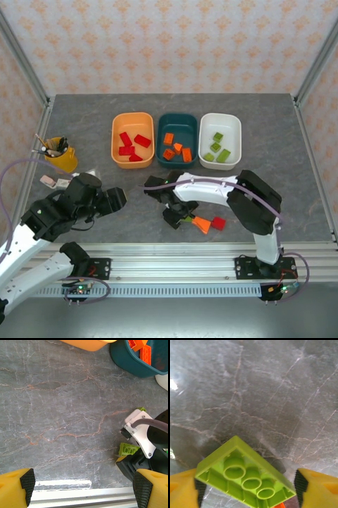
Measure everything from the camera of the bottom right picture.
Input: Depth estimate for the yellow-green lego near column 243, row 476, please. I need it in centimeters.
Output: 8.2 cm
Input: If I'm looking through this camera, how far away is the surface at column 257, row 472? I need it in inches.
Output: 3.5 in
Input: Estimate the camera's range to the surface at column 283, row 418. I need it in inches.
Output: 3.1 in
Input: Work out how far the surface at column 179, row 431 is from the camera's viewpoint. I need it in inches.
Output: 2.9 in
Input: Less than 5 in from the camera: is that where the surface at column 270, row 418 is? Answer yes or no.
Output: yes
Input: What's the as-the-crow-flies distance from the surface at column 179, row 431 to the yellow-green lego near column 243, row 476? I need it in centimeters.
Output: 4.5 cm
